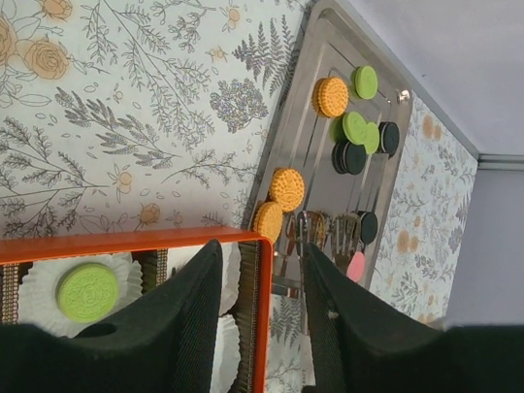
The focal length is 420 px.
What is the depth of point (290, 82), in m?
0.469
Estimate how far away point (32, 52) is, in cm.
29.0
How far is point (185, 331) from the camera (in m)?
0.081
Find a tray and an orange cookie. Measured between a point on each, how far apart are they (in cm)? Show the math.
Tray: pixel (338, 49), depth ≈ 52.1 cm
Orange cookie: pixel (286, 190), depth ≈ 46.5 cm
Gap across the image ≈ 19.0 cm
Depth gap = 52.1 - 46.5 = 5.6 cm
Straight-line distance = √(gap across the image² + depth gap²) = √(19.0² + 5.6²) = 19.8 cm
